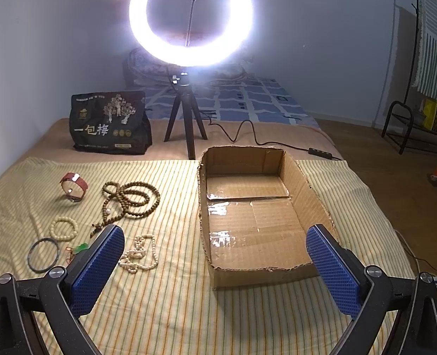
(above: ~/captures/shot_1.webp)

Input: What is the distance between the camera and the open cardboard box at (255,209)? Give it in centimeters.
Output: 36.5 centimetres
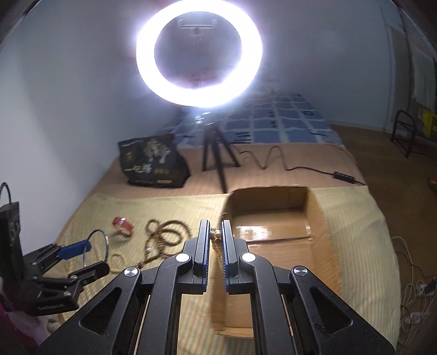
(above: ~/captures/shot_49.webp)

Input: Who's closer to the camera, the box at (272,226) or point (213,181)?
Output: The box at (272,226)
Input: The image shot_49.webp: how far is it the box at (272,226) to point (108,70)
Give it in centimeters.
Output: 93.3 centimetres
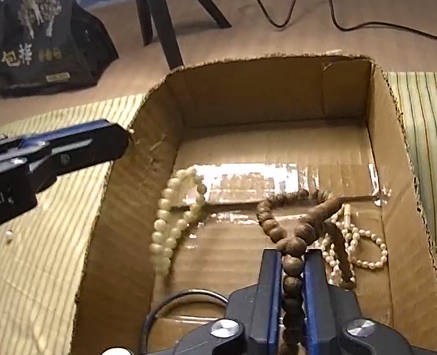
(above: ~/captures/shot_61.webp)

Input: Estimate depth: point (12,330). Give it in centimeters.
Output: 24.7 centimetres
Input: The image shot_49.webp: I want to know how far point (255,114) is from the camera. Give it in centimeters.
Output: 88.4 centimetres
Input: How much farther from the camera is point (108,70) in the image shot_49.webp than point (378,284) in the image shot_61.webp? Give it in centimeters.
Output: 37.2 centimetres
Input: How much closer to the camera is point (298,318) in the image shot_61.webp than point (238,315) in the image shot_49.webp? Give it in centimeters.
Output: 9.2 centimetres
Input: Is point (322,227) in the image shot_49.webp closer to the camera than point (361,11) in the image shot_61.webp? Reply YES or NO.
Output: YES
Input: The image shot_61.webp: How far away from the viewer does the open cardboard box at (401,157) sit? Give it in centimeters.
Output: 17.7 centimetres
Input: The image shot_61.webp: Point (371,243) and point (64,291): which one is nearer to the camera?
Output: Point (371,243)
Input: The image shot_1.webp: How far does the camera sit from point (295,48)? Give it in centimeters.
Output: 142.0 centimetres
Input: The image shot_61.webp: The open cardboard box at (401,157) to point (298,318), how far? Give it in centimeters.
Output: 12.0 centimetres
